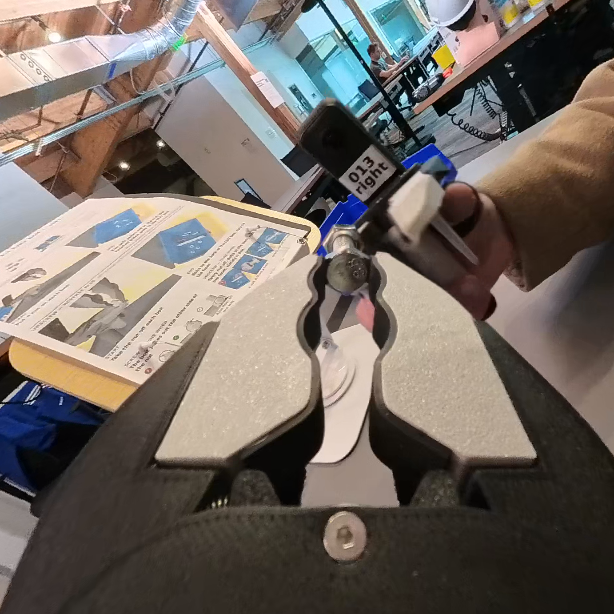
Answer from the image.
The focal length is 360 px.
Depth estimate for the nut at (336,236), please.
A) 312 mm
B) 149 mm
B
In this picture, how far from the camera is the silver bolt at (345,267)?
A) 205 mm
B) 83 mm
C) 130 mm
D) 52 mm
C
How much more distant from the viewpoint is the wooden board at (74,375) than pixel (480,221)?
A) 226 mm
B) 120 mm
B
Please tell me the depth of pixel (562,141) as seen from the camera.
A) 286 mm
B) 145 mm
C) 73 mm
A
